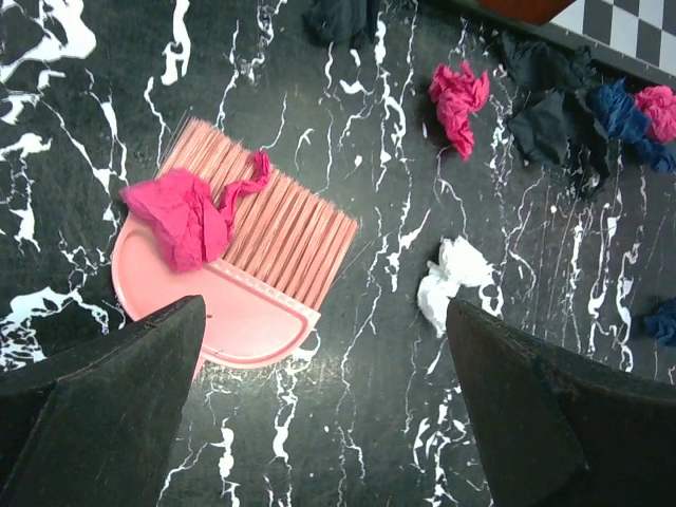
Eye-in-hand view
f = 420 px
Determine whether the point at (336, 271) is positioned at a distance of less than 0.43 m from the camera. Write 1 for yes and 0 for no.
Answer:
1
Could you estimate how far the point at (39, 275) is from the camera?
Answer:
Maybe 0.203 m.
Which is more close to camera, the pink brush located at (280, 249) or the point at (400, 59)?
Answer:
The closer one is the pink brush located at (280, 249).
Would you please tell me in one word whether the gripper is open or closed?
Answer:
Open
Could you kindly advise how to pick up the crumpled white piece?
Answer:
Pinch it gently from above.
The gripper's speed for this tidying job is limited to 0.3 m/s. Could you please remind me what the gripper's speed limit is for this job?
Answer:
The gripper's speed limit is 0.3 m/s.
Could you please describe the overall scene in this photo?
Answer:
A dark, marble-patterned surface with white veins is seen from above, with two dark gripper fingers at the lower edge. A pink brush-like item with bristles lies on it, and crumpled pieces of pink, white, blue and black material are scattered around. A black-and-white checkered pattern is partly visible in the top right corner.
